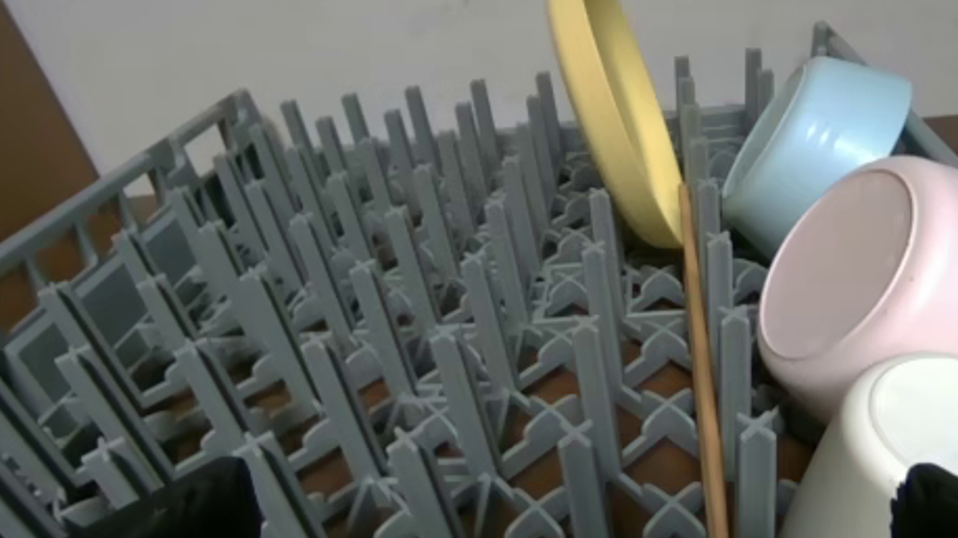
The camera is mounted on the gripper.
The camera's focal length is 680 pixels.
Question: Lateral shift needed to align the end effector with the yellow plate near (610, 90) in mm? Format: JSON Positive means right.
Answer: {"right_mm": 15}

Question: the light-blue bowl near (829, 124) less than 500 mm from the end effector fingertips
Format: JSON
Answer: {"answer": true}

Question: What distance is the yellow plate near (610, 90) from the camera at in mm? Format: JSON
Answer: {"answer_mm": 302}

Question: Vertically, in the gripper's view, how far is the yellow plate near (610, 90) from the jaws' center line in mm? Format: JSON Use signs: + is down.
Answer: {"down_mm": -6}

